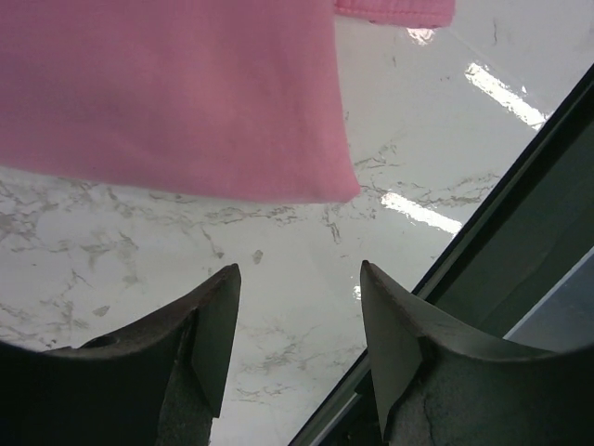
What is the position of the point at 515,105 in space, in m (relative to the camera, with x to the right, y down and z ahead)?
(0.135, -0.075, 0.229)

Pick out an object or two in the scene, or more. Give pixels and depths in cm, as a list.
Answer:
- pink hem [186, 182]: 19.9 cm

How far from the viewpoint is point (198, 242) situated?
0.727 ft

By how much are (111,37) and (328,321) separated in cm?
23.3

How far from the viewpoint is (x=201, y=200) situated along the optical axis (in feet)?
0.68

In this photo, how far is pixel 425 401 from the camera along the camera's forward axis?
0.07 metres

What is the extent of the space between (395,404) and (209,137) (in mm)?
151

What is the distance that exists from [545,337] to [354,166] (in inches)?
13.14

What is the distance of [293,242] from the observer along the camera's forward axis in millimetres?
241

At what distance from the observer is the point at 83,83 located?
162 mm

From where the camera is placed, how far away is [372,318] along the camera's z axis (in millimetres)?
123

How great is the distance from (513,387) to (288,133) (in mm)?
172

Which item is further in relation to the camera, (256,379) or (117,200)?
(256,379)

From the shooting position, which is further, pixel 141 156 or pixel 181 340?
pixel 141 156

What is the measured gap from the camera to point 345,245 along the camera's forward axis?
0.25 m

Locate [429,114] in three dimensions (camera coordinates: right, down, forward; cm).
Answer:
(7.6, -6.5, 21.6)

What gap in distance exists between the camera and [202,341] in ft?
0.31

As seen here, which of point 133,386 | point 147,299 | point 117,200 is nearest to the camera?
point 133,386
